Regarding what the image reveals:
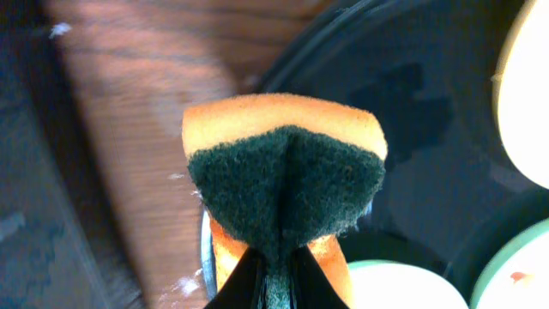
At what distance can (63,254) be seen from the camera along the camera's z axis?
183 mm

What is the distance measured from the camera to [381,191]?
190 mm

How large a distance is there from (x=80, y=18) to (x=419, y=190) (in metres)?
0.226

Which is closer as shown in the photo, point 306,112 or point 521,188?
point 306,112

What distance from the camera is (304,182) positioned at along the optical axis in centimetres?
8.8

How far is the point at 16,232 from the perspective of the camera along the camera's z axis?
0.572 ft

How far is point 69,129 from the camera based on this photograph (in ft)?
0.515

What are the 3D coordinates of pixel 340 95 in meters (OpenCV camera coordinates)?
(0.038, -0.035, 0.166)

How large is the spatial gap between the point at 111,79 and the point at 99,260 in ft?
0.402

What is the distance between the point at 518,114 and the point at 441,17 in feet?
0.257

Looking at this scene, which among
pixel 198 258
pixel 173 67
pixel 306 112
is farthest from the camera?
pixel 198 258

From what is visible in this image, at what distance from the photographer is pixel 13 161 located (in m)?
0.160

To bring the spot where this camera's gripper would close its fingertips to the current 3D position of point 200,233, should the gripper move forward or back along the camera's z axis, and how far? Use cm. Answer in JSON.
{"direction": "forward", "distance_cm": 9.3}

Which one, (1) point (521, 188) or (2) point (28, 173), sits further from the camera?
(1) point (521, 188)

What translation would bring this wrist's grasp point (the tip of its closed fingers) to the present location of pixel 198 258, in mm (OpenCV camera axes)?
(-54, 39, 100)

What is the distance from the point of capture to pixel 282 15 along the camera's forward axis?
0.490 ft

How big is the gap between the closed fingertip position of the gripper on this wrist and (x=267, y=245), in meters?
0.013

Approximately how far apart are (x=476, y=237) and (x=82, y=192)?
0.279 m

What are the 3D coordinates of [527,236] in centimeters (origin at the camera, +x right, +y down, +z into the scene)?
(18.5, 6.0, 20.3)

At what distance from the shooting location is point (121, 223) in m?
0.180

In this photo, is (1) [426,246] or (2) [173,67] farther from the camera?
(1) [426,246]

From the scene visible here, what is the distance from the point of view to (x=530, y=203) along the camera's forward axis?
0.206 meters

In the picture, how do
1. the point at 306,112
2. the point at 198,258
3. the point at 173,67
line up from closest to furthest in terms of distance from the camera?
the point at 306,112 → the point at 173,67 → the point at 198,258

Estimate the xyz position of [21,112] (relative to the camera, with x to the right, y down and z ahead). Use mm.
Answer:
(-141, -23, 152)

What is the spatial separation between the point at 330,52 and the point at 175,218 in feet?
0.465

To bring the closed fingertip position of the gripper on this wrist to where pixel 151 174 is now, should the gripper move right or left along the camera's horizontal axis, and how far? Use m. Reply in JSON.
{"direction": "left", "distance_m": 0.077}

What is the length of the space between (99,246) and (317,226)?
0.549 feet
